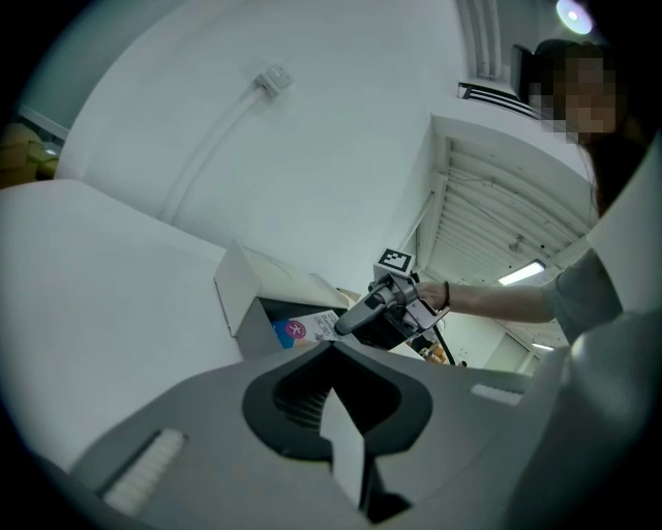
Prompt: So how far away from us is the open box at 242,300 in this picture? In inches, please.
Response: Estimated at 6.7 in.

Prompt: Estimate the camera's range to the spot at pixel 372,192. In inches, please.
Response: Close to 36.0 in.

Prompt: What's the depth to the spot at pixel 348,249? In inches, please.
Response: The spot at pixel 348,249 sits about 41.8 in away.

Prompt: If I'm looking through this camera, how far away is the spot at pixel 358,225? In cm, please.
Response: It's about 99.6 cm away.

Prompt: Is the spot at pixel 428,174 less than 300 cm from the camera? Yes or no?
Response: Yes

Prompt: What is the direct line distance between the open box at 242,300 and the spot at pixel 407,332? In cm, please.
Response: ~26.9 cm

